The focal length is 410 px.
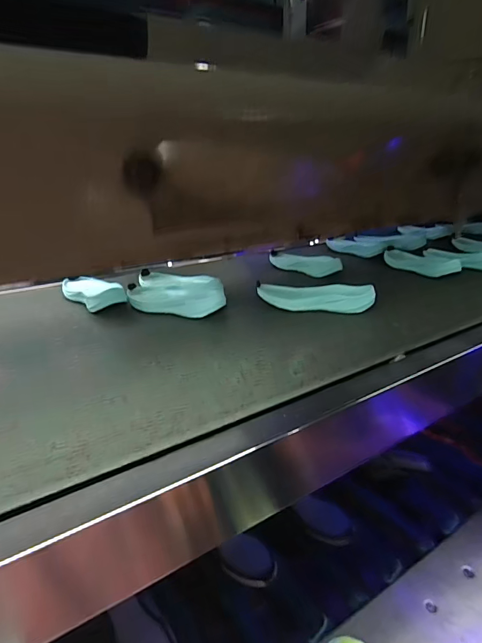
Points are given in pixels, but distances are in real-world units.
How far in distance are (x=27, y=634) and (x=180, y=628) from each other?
0.741ft

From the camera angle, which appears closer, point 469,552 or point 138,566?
point 138,566

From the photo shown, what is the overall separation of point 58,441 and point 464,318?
2.107ft

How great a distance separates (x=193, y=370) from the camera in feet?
1.805

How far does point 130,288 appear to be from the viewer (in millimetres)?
865

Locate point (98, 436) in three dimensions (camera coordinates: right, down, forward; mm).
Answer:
(-148, 119, 422)

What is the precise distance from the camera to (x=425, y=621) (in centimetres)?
65.3

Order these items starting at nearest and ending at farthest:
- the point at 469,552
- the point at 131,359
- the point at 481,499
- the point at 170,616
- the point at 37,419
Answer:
1. the point at 37,419
2. the point at 131,359
3. the point at 170,616
4. the point at 469,552
5. the point at 481,499

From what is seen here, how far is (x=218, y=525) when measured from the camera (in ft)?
2.292

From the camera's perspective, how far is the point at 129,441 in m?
0.415

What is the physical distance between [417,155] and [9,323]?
74.0 cm

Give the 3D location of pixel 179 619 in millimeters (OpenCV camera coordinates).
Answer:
(-100, 487, 666)

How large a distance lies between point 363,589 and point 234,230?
0.794 metres

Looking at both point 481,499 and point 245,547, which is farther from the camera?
point 481,499

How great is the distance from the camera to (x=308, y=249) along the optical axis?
139.0 centimetres

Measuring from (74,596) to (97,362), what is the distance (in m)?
0.386

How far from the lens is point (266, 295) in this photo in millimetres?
808

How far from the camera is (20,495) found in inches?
13.73

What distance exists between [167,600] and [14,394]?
17.28 inches

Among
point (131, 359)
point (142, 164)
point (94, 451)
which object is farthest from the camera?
point (131, 359)

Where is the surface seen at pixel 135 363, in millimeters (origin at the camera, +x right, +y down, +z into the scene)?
(-150, 59, 577)

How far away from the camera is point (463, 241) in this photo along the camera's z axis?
4.448 ft

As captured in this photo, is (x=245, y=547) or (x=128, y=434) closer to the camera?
(x=128, y=434)
